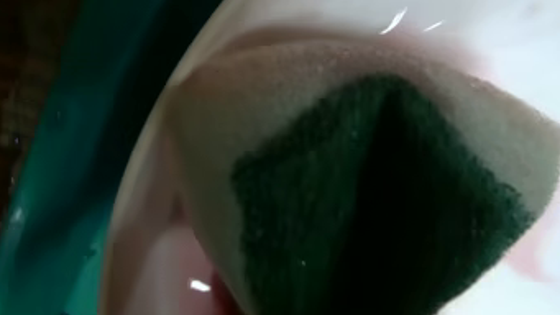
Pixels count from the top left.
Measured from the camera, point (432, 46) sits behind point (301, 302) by 2.9 cm.
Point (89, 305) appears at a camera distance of 10.9 cm.
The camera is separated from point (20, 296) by 10.8 cm.
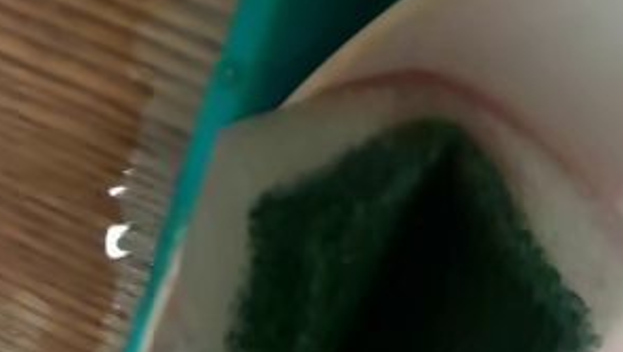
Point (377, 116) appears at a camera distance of 8.2 cm.
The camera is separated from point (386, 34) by 8.4 cm.
